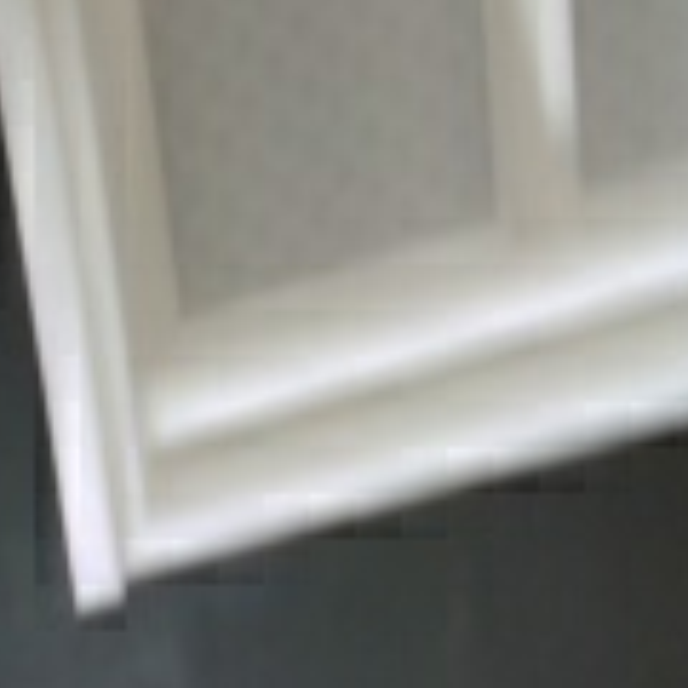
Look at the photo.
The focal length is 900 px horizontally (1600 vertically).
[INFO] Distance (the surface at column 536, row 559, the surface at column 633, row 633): 0.02 m
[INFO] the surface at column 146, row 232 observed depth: 0.16 m
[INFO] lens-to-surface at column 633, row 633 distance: 0.19 m
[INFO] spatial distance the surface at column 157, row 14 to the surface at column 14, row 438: 0.06 m
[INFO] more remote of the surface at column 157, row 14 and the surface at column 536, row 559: The surface at column 536, row 559
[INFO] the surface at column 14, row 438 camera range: 0.18 m
